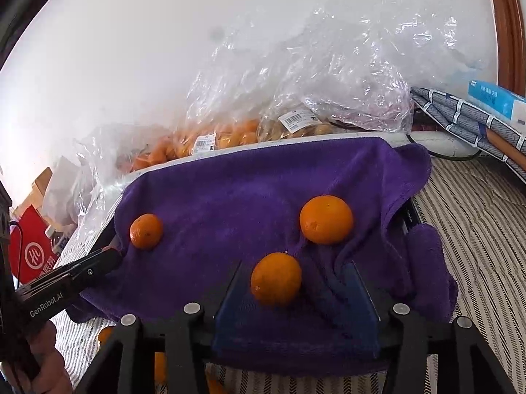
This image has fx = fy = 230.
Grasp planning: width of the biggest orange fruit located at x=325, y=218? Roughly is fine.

40 mm

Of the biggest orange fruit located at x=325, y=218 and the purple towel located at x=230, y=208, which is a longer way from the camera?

The purple towel

